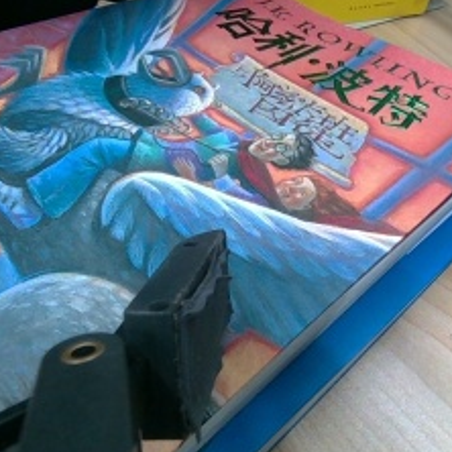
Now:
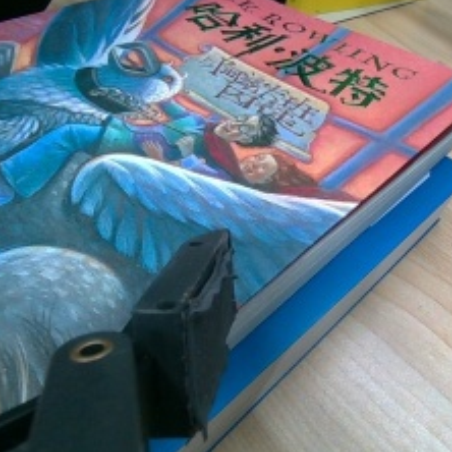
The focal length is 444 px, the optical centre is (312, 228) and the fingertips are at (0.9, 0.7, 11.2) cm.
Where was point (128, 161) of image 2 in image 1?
[160, 180]
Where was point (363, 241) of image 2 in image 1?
[400, 270]
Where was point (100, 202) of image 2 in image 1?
[131, 225]
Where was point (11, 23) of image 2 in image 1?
[39, 26]
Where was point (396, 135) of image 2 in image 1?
[439, 161]
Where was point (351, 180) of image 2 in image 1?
[394, 210]
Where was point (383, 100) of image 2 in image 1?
[425, 122]
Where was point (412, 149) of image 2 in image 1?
out of view
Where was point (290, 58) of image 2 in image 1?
[325, 71]
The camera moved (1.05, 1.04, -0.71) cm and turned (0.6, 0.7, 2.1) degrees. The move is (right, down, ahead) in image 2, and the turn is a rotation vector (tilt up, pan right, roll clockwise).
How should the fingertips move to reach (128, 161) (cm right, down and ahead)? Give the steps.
In image 1: (160, 180)
Lens distortion: small
Without the rotation = (160, 180) rotated by (-0.6, -0.7, -2.1) degrees = (152, 190)
Shift in y = 190 − 161 = 29 px
Pixels from centre = 190 − 228 = -38 px
Depth = (focal length × move down − pixels from centre × move ahead) / shift = (444 × 1.04 − (-38) × (-0.71)) / 29 = (461.76 − 26.98) / 29 = 434.78 / 29 = 15.0 cm
Right of the camera = (x − centre x) × depth / focal length = (128 − 312) × 15.0 / 444 = -6.2 cm
Down from the camera = (y − centre y) × depth / focal length = (161 − 228) × 15.0 / 444 = -2.3 cm
From the fingertips = (right, down, depth) − fingertips = (-6.2, -2.3, 15.0) − (0.9, 0.7, 11.2) = (-7.1, -3.0, 3.8) cm
Is that point where the fingertips would close? no
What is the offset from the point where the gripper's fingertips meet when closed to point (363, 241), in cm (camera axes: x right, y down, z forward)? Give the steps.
In image 1: (400, 270)
Lens distortion: small
Without the rotation = (400, 270) rotated by (-0.6, -0.7, -2.1) degrees = (396, 271)
Shift in x = 396 − 363 = 33 px
Pixels from centre = 396 − 312 = 84 px
Depth = (focal length × move right − pixels from centre × move ahead) / shift = (444 × 1.05 − 84 × (-0.71)) / 33 = (466.2 − (-59.64)) / 33 = 525.84 / 33 = 15.9 cm
Right of the camera = (x − centre x) × depth / focal length = (363 − 312) × 15.9 / 444 = 1.8 cm
Down from the camera = (y − centre y) × depth / focal length = (241 − 228) × 15.9 / 444 = 0.5 cm
From the fingertips = (right, down, depth) − fingertips = (1.8, 0.5, 15.9) − (0.9, 0.7, 11.2) = (0.9, -0.2, 4.7) cm
Is that point where the fingertips would close? no
